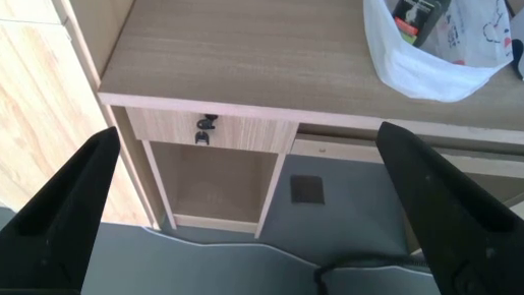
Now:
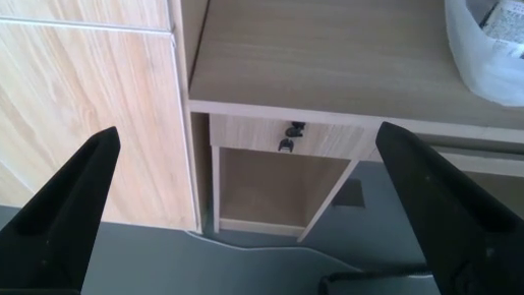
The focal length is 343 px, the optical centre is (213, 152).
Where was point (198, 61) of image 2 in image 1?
[114, 55]
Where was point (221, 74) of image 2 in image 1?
[134, 68]
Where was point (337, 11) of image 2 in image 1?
[262, 6]
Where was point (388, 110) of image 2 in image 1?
[297, 102]
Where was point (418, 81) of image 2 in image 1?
[330, 74]
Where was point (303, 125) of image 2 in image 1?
[216, 118]
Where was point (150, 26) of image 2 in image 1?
[41, 19]
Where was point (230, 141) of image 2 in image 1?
[153, 135]
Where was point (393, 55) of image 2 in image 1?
[310, 48]
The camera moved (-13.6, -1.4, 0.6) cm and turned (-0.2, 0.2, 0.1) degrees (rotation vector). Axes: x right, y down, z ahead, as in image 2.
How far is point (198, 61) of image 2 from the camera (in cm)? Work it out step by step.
In image 1: (114, 55)
Lens distortion: small
With the camera's turn undone = (114, 55) rotated by (0.2, -0.2, -0.1) degrees = (112, 54)
Disparity in x = 112 - 198 = -86 px
Pixels from centre = 112 - 213 = -101 px
Depth = (focal length * move right - pixels from centre * move ahead) / disparity = (343 * (-13.6) - (-101) * 0.6) / (-86) = (-4664.8 - (-60.6)) / (-86) = -4604.2 / (-86) = 53.5 cm
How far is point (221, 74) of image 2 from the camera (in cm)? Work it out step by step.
In image 1: (134, 68)
Lens distortion: small
With the camera's turn undone = (134, 68) rotated by (0.2, -0.2, -0.1) degrees = (133, 67)
Disparity in x = 133 - 221 = -88 px
Pixels from centre = 133 - 213 = -80 px
Depth = (focal length * move right - pixels from centre * move ahead) / disparity = (343 * (-13.6) - (-80) * 0.6) / (-88) = (-4664.8 - (-48)) / (-88) = -4616.8 / (-88) = 52.5 cm
